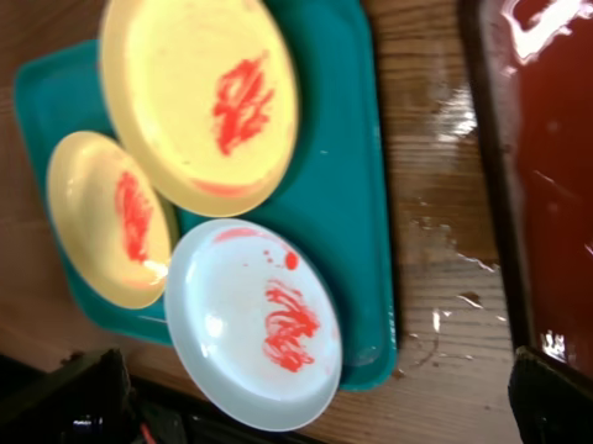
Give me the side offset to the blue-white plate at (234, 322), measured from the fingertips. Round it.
8 centimeters left

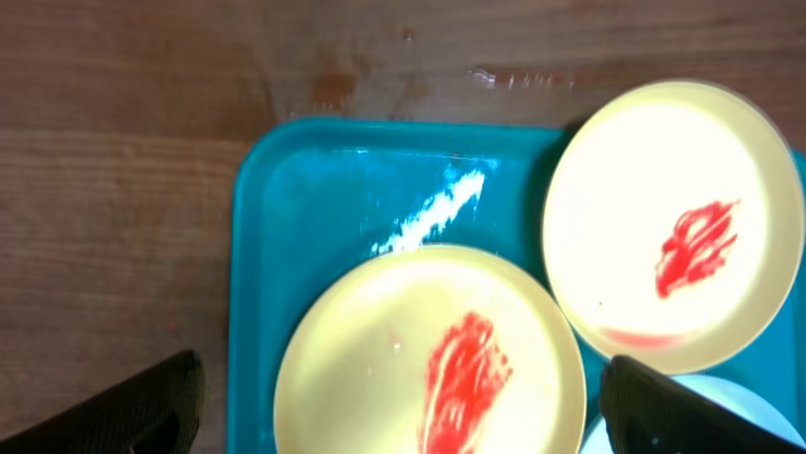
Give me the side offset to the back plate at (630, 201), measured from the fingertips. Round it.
15 centimeters right

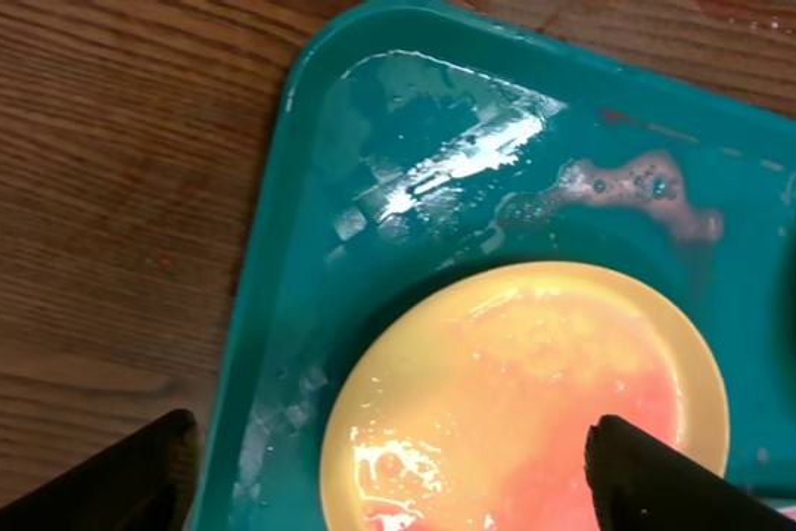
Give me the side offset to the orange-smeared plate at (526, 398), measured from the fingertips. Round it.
6 centimeters right

